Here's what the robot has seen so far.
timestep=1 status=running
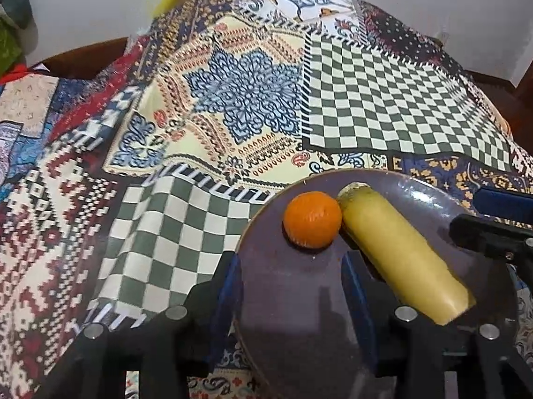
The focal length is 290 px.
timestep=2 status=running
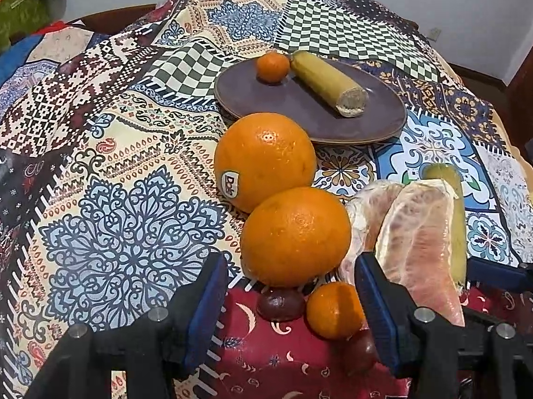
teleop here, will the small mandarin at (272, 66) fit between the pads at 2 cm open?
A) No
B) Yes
A
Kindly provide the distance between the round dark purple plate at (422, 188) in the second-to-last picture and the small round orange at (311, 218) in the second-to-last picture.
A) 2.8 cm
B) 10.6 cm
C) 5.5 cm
B
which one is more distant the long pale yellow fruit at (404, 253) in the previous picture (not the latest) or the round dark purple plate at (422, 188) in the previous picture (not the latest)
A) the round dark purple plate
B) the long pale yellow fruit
A
